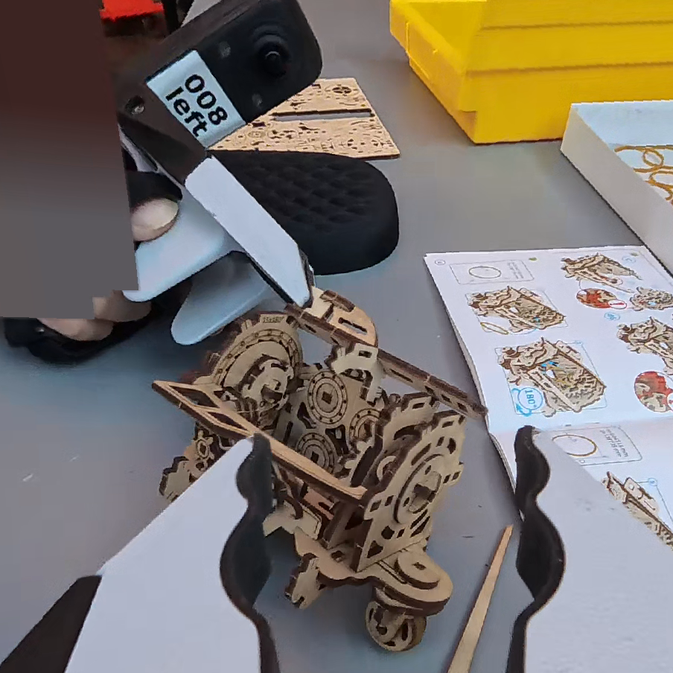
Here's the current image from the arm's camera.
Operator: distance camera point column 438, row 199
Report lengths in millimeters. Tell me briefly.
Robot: It's 444mm away.
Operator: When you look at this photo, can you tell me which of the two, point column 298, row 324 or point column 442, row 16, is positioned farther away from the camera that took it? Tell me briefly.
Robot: That would be point column 442, row 16.
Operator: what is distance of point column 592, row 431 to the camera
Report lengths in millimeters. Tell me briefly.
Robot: About 253mm from the camera.
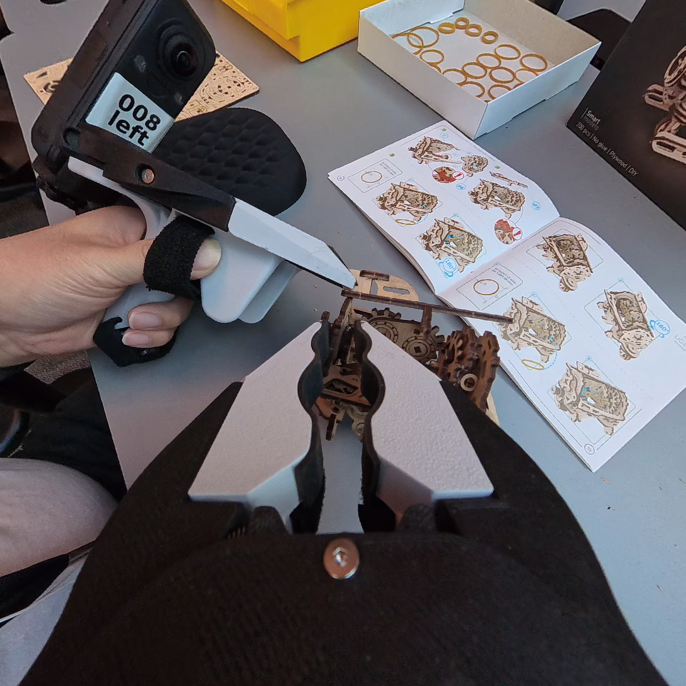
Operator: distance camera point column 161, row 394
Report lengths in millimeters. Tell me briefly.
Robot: It's 201mm away.
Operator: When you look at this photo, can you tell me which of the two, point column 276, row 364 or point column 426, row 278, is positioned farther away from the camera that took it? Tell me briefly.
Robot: That would be point column 426, row 278.
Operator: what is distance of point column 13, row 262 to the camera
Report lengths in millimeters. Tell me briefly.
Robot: About 141mm from the camera.
